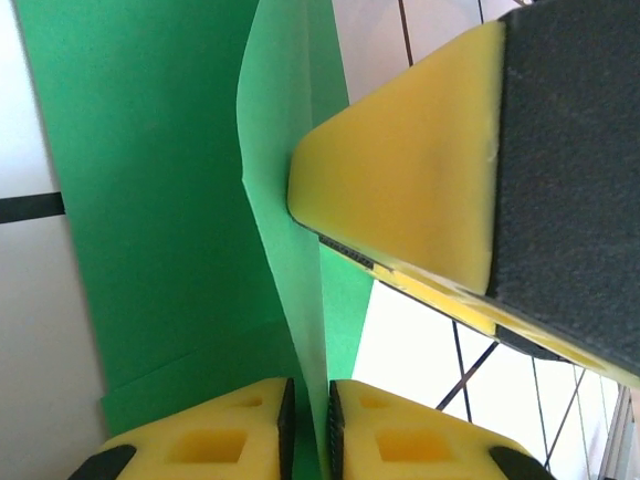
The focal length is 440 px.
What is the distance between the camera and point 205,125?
99mm

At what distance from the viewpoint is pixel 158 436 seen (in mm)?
67

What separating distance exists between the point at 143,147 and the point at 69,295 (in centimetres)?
3.2

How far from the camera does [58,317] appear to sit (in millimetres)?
73

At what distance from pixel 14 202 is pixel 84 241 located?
1.3 cm

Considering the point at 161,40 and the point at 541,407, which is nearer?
the point at 161,40

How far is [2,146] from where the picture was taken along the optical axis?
6.9 centimetres

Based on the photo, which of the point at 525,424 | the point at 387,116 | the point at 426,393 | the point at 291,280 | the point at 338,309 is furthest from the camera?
the point at 525,424

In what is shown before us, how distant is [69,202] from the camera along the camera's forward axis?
0.075 meters

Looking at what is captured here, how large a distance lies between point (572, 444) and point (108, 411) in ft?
1.191

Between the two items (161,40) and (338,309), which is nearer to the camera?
(161,40)

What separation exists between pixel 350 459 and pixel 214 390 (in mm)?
43

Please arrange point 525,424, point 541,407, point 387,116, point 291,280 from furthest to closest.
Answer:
point 541,407 → point 525,424 → point 291,280 → point 387,116

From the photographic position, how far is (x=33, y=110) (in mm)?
73

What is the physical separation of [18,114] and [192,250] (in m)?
0.040

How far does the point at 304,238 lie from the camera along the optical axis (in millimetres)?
90

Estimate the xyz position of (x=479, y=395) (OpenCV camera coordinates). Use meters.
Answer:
(0.074, 0.073, 0.206)

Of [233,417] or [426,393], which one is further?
[426,393]

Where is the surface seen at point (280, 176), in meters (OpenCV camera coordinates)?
(-0.008, -0.013, 0.087)

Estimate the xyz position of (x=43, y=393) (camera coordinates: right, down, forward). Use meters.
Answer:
(-0.046, 0.025, 0.071)

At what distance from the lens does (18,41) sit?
0.072 meters

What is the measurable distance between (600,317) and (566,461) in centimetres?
34.0

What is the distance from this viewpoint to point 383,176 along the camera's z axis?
0.063 metres
